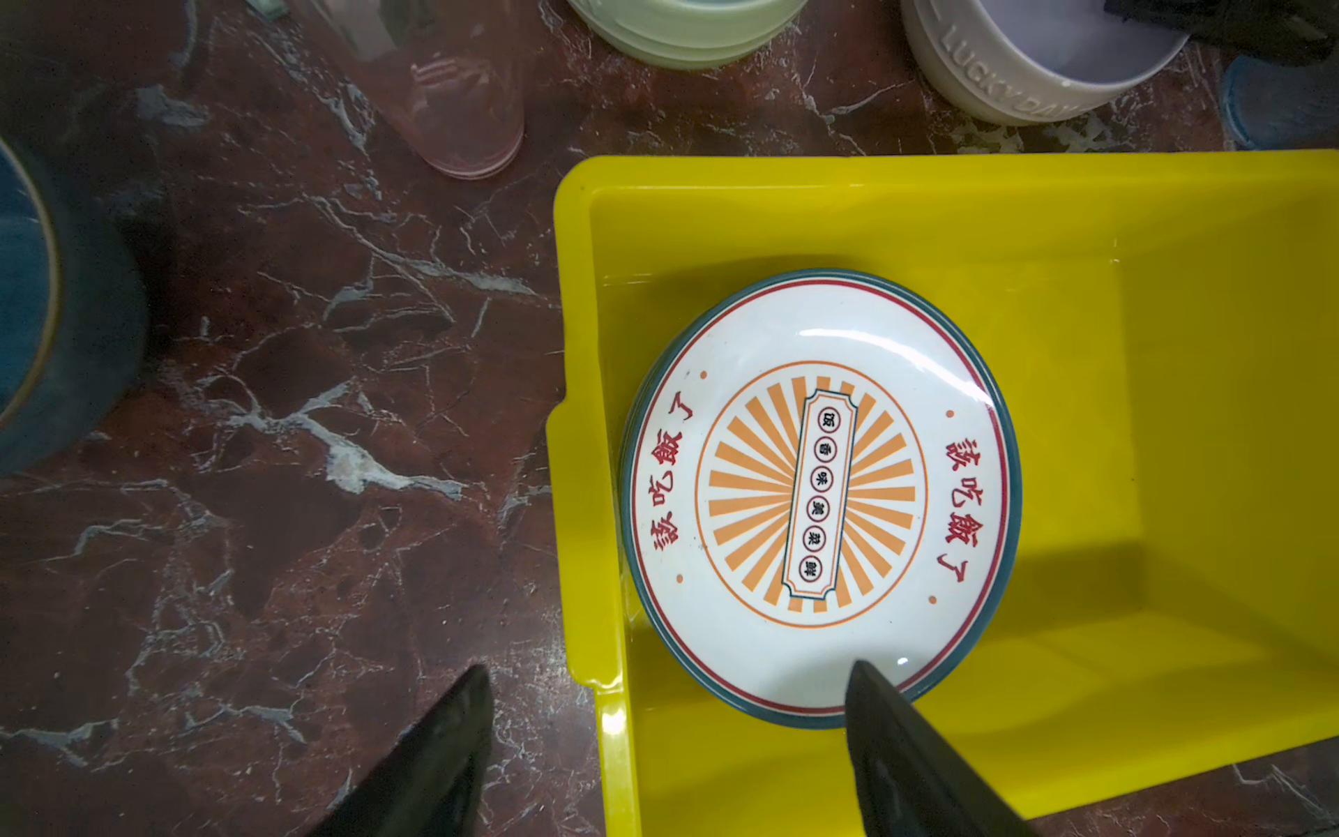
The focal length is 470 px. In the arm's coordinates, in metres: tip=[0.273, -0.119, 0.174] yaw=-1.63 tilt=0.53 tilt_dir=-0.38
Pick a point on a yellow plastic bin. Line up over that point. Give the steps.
Yellow plastic bin: at (1159, 364)
Going straight down, the gripper lands at: (629, 585)
Error right in the picture ≈ 0.333 m
Error up in the picture ≈ 0.087 m
Picture right, in the arm's axes = (cos(yaw), sin(yaw)) = (cos(-1.63), sin(-1.63)) = (-0.059, -0.998)
Picture up, in the arm's axes = (-sin(yaw), cos(yaw)) = (0.998, -0.059)
Move = error right * picture right + error up * picture up = 0.333 * (-0.059, -0.998) + 0.087 * (0.998, -0.059) = (0.067, -0.337) m
Goal = tip + move = (0.273, -0.119) + (0.067, -0.337) = (0.340, -0.456) m
Distance to move = sqrt(0.067^2 + (-0.337)^2) = 0.344 m
Lined up before the move (within 0.02 m)? 0.344 >= 0.02, so no
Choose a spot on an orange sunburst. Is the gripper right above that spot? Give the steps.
Orange sunburst: at (817, 493)
Going straight down, the gripper lands at: (629, 585)
Error right in the picture ≈ 0.101 m
Error up in the picture ≈ 0.021 m
Picture right, in the arm's axes = (cos(yaw), sin(yaw)) = (cos(-1.63), sin(-1.63)) = (-0.059, -0.998)
Picture up, in the arm's axes = (-sin(yaw), cos(yaw)) = (0.998, -0.059)
Move = error right * picture right + error up * picture up = 0.101 * (-0.059, -0.998) + 0.021 * (0.998, -0.059) = (0.015, -0.102) m
Goal = tip + move = (0.273, -0.119) + (0.015, -0.102) = (0.288, -0.221) m
Distance to move = sqrt(0.015^2 + (-0.102)^2) = 0.103 m
Lined up (within 0.02 m)? 0.103 >= 0.02, so no
